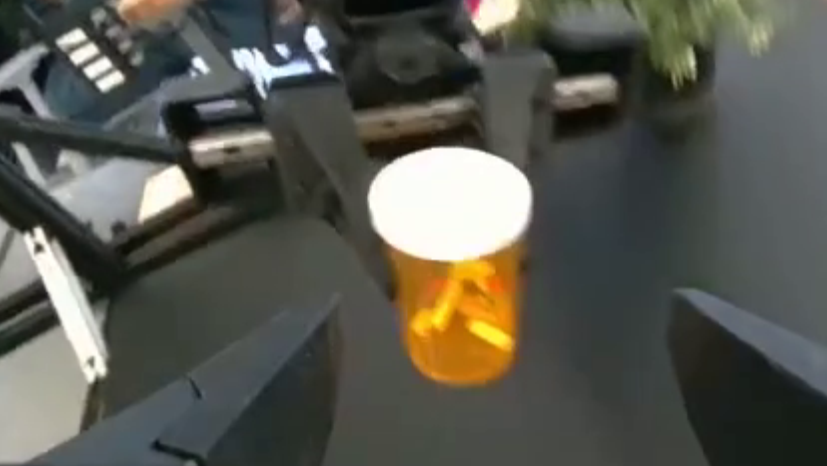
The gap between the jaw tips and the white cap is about 3.4 inches.
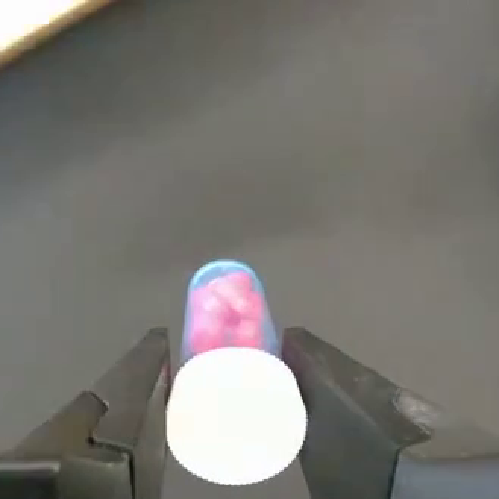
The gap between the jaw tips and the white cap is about 1.1 inches.
